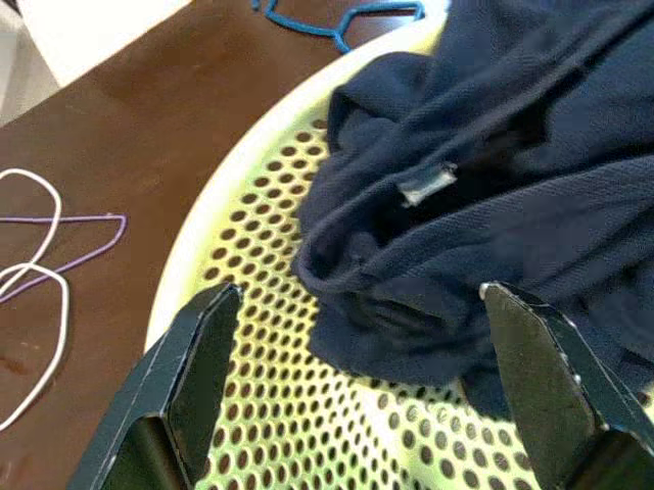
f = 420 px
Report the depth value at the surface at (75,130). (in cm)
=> about 50.7 centimetres
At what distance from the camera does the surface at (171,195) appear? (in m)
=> about 0.382 metres
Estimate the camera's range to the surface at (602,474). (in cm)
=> about 6.7 centimetres
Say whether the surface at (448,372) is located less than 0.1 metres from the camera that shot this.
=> no
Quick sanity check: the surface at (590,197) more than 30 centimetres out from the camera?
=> no
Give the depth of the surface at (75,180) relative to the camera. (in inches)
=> about 18.1 inches
